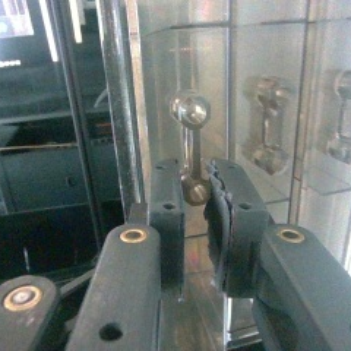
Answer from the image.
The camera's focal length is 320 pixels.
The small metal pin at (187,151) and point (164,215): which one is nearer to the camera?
That's point (164,215).
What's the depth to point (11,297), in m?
0.056m from the camera.
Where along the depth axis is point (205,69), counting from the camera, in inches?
Depth: 3.8in.
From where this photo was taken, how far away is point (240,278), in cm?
Roughly 8.1cm.
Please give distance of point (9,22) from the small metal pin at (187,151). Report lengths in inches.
Around 68.7in, point to point.
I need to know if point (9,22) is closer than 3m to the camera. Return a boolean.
true
